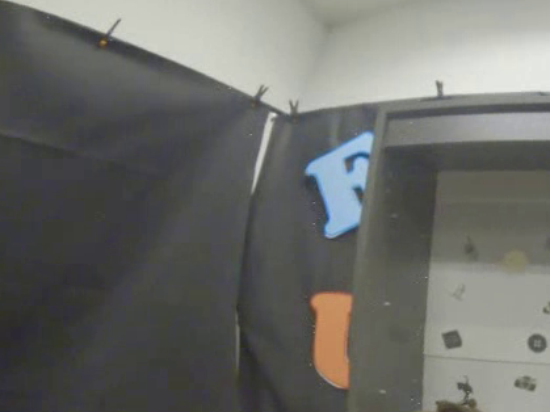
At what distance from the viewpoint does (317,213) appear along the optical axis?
3.382ft

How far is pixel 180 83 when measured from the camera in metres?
1.176

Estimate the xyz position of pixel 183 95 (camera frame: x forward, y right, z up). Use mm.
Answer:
(1180, -293, 354)

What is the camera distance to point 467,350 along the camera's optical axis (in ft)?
1.909

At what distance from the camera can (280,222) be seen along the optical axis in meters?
1.087

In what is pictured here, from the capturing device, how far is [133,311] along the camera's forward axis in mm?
981

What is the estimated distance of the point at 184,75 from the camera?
118.8cm

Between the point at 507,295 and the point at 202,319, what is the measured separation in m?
0.774

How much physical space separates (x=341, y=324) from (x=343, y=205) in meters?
0.307

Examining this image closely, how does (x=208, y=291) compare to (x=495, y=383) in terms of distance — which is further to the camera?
(x=208, y=291)

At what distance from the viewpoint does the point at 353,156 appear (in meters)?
1.024

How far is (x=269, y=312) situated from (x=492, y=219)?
57.6 centimetres

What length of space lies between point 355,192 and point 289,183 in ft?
0.700

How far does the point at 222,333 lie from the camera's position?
1.107m

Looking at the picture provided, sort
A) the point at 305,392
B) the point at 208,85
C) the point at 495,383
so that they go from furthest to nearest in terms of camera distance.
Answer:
the point at 208,85 → the point at 305,392 → the point at 495,383

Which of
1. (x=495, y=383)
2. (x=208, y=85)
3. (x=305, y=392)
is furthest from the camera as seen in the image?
(x=208, y=85)

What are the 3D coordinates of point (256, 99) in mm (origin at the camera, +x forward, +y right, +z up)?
(1334, -86, 376)

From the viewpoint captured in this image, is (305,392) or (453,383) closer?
(453,383)

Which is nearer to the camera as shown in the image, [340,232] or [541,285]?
[541,285]

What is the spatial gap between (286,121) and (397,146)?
63.6 centimetres

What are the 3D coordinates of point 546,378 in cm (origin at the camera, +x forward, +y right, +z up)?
(49.0, 38.6, -29.4)

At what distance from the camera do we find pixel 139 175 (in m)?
1.067

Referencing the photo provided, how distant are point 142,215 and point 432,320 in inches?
29.55
